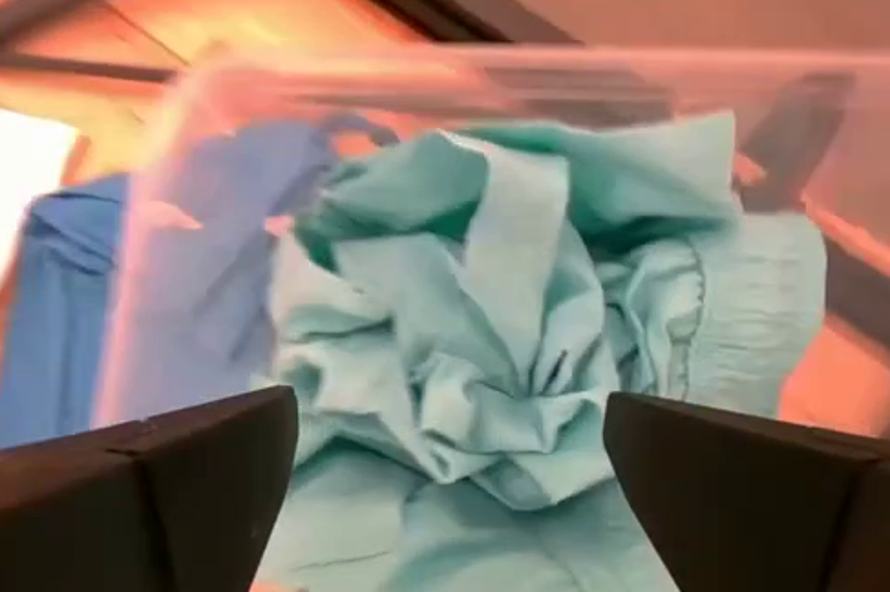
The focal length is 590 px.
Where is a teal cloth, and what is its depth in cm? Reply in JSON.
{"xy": [529, 267], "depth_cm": 18.1}
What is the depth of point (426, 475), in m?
0.190
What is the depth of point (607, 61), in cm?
29.9
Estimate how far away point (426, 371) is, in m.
0.190
